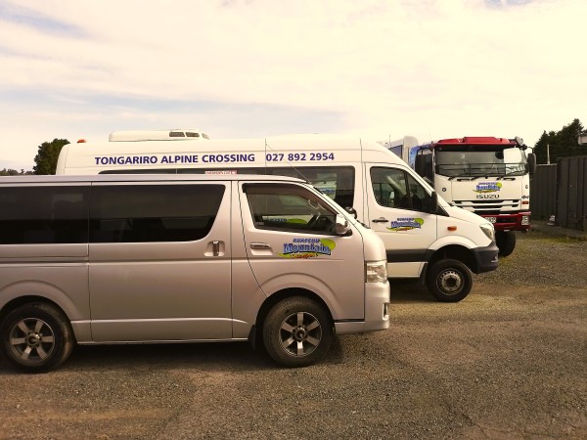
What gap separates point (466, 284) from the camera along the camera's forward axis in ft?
26.5

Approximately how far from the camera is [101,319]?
196 inches

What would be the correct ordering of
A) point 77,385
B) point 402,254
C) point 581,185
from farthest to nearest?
1. point 581,185
2. point 402,254
3. point 77,385

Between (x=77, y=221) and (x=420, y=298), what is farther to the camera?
(x=420, y=298)

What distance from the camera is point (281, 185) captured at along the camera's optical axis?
17.4 feet

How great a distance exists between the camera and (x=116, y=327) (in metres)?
4.98

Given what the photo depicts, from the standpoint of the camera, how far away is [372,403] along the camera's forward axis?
4.27 m

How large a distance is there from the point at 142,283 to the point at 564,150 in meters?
71.7

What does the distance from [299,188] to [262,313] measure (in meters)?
1.32

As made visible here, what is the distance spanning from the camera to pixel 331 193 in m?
8.04

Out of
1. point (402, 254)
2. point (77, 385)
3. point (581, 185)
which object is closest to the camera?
point (77, 385)

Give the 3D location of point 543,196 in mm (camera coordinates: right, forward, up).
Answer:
(10529, 21828, 1010)

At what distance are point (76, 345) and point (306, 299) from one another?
2.76m

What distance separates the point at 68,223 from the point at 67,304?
78cm

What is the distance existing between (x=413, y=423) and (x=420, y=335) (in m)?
2.42

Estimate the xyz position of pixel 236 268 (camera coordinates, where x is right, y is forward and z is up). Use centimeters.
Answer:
(-55, 497, -46)

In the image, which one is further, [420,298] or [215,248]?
[420,298]

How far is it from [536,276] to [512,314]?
339 cm

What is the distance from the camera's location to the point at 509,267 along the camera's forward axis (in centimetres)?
1114

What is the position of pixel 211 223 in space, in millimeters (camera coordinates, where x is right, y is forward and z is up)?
(-789, 5008, -33)

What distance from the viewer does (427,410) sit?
4109 millimetres

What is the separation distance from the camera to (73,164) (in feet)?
26.5

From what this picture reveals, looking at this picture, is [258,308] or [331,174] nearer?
[258,308]
